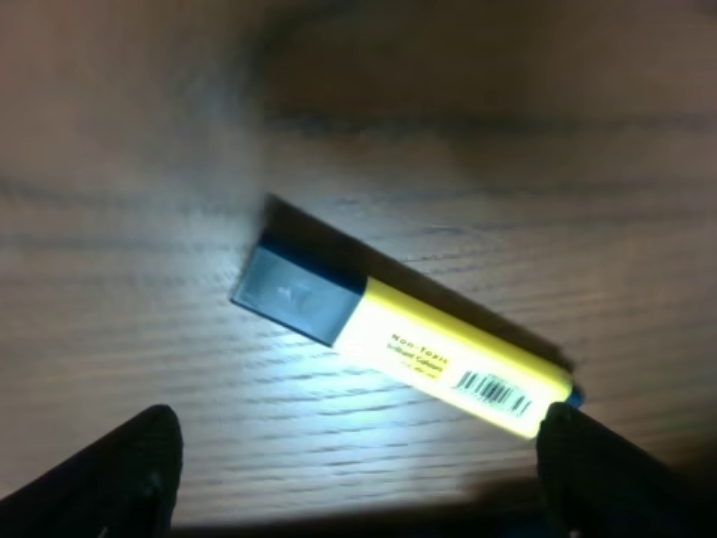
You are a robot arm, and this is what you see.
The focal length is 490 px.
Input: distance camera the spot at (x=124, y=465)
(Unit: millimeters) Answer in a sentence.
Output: The depth of the spot at (x=124, y=465) is 74 mm.
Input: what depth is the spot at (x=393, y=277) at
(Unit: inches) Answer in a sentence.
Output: The distance from the camera to the spot at (x=393, y=277) is 6.0 in.
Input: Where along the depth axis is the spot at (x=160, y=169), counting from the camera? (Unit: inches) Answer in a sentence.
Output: The distance from the camera to the spot at (x=160, y=169) is 5.5 in.
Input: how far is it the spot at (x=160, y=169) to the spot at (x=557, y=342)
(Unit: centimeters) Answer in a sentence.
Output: distance from the spot at (x=160, y=169) to the spot at (x=557, y=342) is roughly 13.7 cm
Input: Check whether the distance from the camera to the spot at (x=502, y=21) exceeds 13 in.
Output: no
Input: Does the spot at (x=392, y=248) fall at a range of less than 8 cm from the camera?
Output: no
